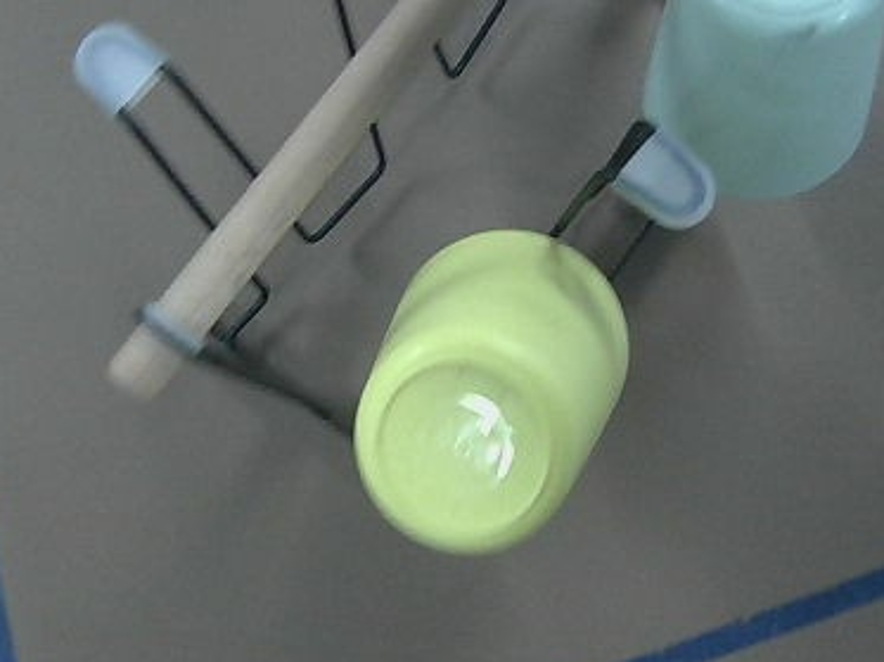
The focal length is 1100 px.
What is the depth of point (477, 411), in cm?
27.3
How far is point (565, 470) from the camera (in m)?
0.274
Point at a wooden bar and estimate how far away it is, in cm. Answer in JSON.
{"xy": [425, 13], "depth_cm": 27.8}
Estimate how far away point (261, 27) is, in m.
0.469
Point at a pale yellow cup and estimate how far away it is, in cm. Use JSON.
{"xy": [489, 390], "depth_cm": 27.2}
